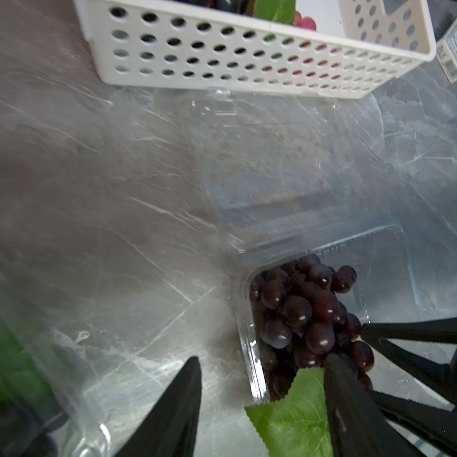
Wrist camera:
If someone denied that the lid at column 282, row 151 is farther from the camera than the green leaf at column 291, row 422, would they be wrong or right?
wrong
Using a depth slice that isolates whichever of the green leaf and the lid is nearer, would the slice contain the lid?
no
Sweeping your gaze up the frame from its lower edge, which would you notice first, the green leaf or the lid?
the green leaf
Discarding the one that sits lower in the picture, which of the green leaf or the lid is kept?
the lid
